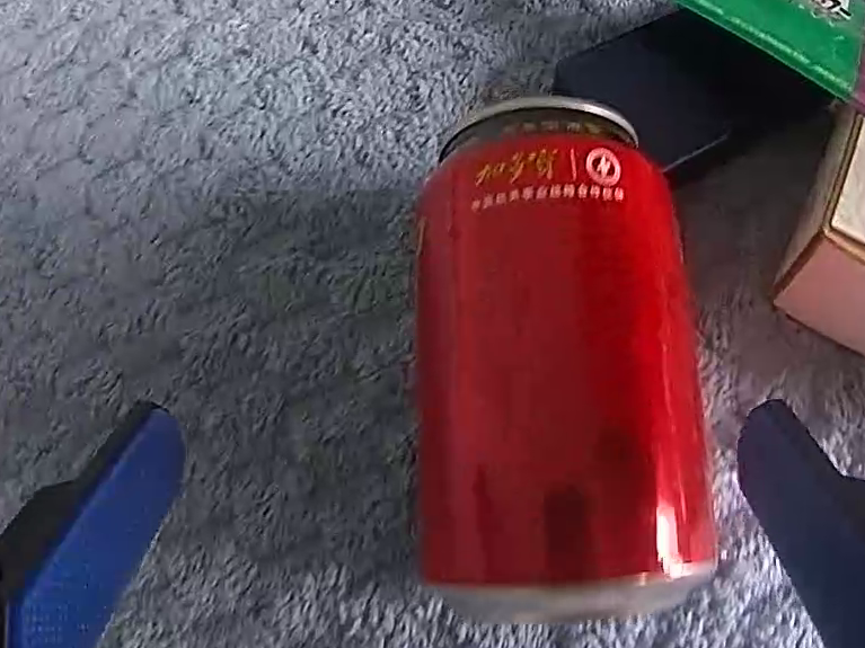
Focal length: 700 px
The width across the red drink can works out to 60mm.
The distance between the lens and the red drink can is 129mm.
